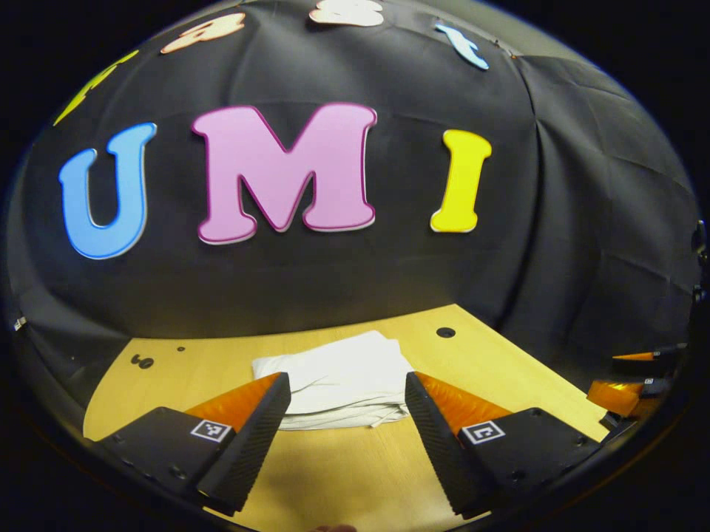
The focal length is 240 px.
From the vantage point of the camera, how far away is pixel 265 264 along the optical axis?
466 mm

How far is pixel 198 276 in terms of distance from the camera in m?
0.427

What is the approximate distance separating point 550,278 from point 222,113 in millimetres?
1006

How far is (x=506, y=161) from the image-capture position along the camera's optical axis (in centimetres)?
54.6

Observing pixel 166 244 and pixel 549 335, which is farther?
pixel 549 335

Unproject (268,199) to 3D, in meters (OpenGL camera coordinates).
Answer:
(-0.158, 0.141, -0.400)

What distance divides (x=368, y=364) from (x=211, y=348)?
0.420 m

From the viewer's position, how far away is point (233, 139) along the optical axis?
33.3 cm

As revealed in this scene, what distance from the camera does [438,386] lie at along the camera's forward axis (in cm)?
11.3

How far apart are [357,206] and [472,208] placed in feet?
1.070

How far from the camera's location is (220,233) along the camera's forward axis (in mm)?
394

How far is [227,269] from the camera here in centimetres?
44.1

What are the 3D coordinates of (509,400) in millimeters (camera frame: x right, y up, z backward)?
(331, -322, -341)

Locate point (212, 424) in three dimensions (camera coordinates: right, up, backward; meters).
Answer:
(-0.057, -0.072, -0.061)

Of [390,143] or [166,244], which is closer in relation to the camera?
[166,244]

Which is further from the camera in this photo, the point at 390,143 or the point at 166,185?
the point at 390,143

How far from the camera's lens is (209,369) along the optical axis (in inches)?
17.13

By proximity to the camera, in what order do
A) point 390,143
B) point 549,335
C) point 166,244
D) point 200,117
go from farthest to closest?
point 549,335
point 390,143
point 166,244
point 200,117

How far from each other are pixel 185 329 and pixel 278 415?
582 mm

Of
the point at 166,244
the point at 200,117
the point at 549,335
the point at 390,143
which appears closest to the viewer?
the point at 200,117

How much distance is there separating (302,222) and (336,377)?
355 mm

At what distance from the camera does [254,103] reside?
1.052 ft

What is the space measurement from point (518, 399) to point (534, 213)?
66.4 cm
